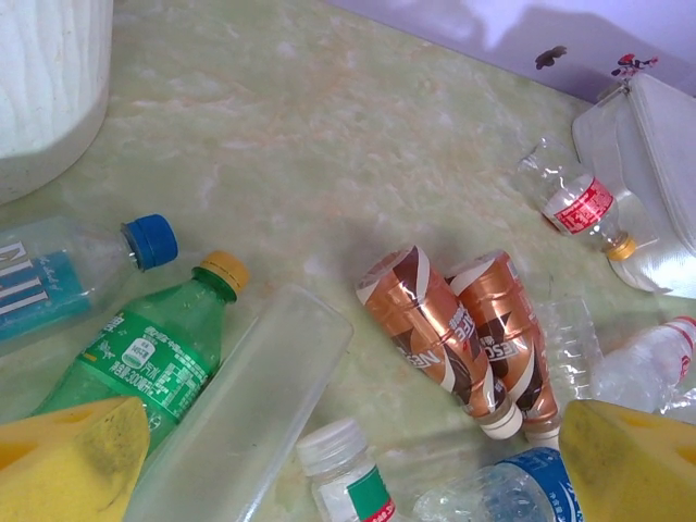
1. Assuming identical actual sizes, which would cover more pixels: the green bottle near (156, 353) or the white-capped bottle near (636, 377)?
The green bottle.
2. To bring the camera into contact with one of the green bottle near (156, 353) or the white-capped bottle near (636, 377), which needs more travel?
The white-capped bottle.
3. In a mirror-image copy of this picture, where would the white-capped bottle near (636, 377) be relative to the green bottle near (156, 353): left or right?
Left.
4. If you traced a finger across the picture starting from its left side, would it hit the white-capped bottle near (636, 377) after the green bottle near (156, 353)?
Yes.
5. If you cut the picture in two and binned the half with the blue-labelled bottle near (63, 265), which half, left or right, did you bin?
Left.
